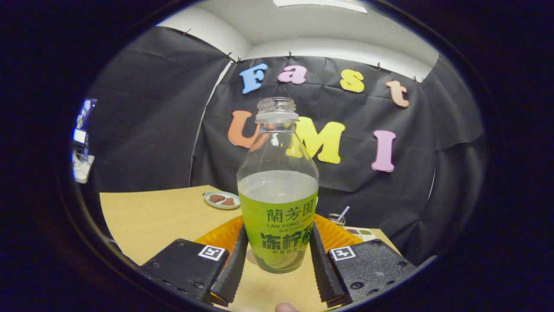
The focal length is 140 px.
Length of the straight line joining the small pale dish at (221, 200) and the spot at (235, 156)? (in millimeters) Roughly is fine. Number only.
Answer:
355
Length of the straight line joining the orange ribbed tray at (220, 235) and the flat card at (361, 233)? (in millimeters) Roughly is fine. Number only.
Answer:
659
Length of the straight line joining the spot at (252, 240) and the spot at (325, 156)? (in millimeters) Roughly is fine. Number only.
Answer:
732
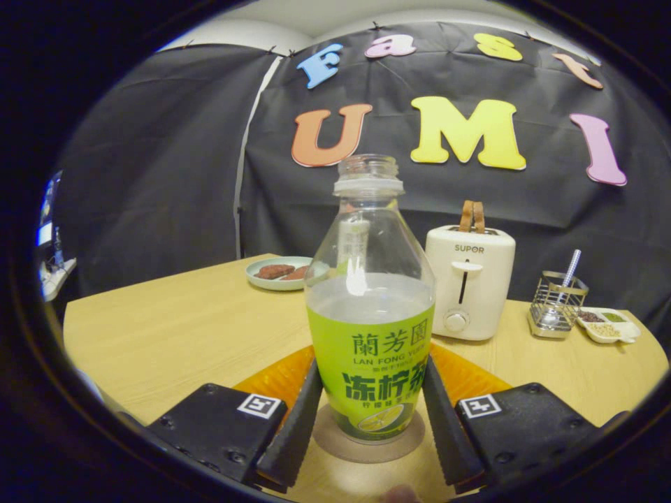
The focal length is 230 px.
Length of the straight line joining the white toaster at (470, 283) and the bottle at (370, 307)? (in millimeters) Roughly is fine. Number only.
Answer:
228
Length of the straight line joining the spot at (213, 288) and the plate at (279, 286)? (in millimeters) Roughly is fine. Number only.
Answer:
204
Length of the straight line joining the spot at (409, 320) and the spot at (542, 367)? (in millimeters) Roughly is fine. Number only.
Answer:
264
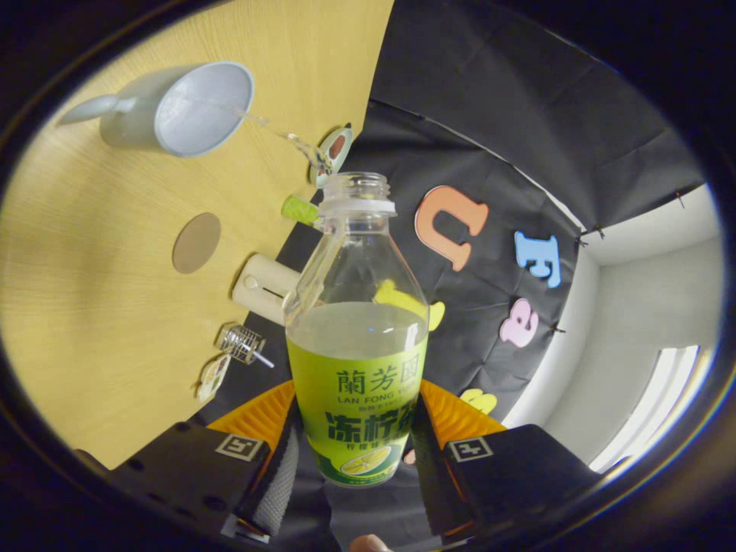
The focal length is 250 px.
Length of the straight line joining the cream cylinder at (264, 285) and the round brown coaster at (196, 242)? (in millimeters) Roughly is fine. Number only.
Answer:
180
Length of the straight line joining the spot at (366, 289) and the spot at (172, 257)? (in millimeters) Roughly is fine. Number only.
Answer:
372
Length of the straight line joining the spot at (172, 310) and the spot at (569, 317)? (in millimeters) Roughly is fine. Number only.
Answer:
1673
